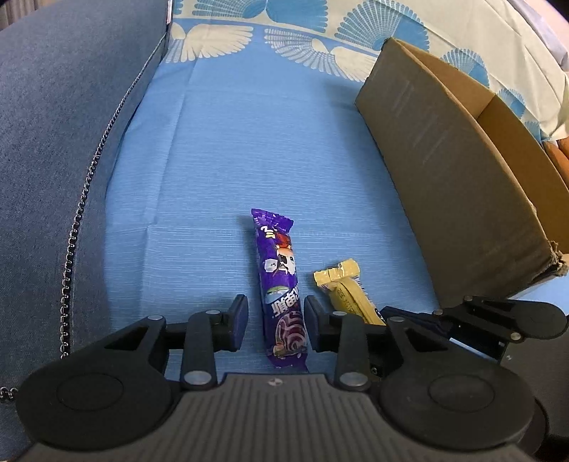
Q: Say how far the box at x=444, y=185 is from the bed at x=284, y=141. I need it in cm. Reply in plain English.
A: Straight-line distance, the box at x=444, y=185 to the bed at x=284, y=141: 17.9 centimeters.
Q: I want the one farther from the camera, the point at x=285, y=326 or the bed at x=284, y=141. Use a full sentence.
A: Of the point at x=285, y=326 and the bed at x=284, y=141, the one sitting further away is the bed at x=284, y=141.
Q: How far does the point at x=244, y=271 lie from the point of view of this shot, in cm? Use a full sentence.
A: The point at x=244, y=271 lies at roughly 20.4 centimeters from the camera.
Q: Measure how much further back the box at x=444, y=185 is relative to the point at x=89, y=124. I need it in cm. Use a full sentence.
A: Compared with the point at x=89, y=124, the box at x=444, y=185 is farther from the lens by 5.2 centimeters.
